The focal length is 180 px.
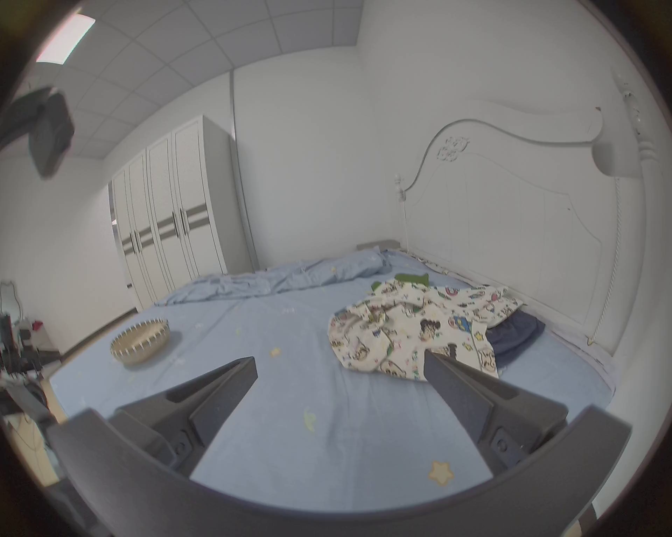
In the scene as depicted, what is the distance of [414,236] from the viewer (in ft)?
3.804

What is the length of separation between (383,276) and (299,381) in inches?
26.05

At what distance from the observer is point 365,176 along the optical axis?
175.8 centimetres

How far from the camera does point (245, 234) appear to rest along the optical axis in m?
1.862

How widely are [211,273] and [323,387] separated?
1618mm

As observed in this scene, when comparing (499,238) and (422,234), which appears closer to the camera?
(499,238)

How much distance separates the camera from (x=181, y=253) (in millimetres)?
1407

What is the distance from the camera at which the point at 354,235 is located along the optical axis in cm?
191.4

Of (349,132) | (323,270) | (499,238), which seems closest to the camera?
(499,238)

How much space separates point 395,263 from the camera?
3.454 ft

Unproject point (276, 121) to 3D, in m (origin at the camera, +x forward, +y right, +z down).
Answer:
(1.551, -0.628, -1.574)

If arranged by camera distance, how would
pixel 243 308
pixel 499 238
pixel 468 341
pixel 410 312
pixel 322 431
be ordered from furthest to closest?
pixel 243 308 → pixel 499 238 → pixel 410 312 → pixel 468 341 → pixel 322 431

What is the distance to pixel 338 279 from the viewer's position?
0.918 metres

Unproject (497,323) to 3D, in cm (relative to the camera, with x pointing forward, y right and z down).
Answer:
(34.1, 39.6, 13.4)

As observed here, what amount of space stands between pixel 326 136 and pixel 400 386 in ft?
6.845

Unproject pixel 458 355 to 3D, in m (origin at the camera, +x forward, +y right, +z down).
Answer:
(0.273, 0.225, 0.158)

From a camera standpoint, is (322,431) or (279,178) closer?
(322,431)

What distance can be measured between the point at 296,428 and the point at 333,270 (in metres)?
0.749

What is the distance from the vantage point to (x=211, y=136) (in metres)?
1.253

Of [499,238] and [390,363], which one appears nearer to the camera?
[390,363]

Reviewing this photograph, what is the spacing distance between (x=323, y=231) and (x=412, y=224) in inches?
38.80

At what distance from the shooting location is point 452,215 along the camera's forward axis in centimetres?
70.6

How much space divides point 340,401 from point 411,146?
4.166 ft
